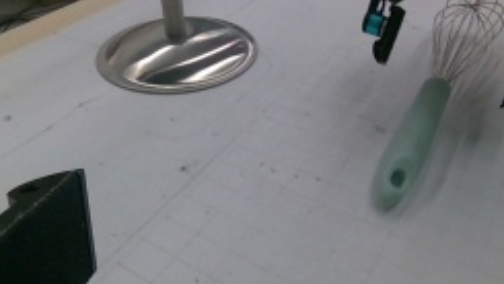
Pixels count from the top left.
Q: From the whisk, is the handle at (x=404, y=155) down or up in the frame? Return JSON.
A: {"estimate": "down"}
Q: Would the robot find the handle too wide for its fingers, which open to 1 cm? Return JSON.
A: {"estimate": true}
